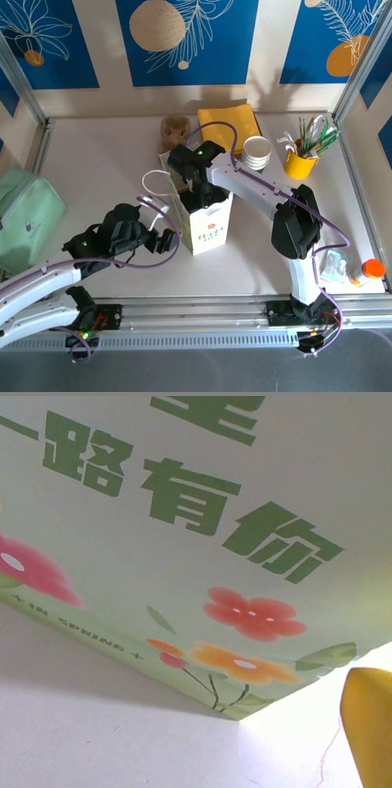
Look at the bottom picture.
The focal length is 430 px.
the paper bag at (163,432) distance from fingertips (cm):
5
